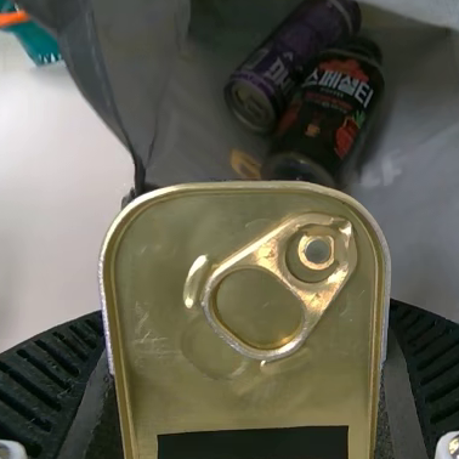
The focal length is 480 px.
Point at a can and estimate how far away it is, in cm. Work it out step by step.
Location: (245, 299)
Edge pixels: (114, 376), (379, 376)
Span in pixels = 379 - 114 = 265 px
Actual span ≈ 5.1 cm
Distance = focal length × actual span / span in pixels = 480 × 5.1 / 265 = 9.2 cm
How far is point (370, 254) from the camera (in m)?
0.091
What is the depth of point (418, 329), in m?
0.102
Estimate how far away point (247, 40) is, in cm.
44.5
